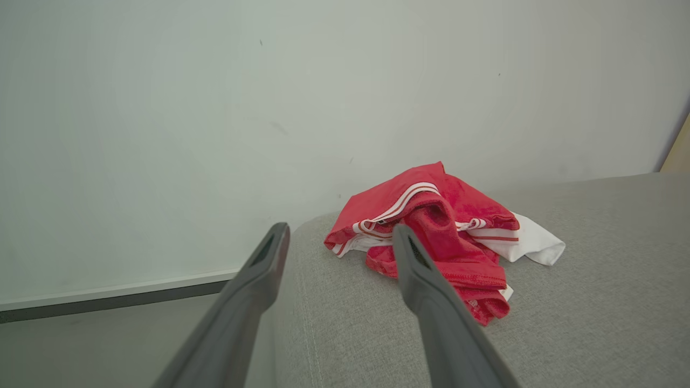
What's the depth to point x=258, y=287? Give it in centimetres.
7.7 cm

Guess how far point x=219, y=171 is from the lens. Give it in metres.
0.576 m

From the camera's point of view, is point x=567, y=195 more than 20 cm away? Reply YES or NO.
YES

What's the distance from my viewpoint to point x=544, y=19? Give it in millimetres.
577 mm

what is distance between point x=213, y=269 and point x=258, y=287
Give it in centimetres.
70.0 cm

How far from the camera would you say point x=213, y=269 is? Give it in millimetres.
689 mm

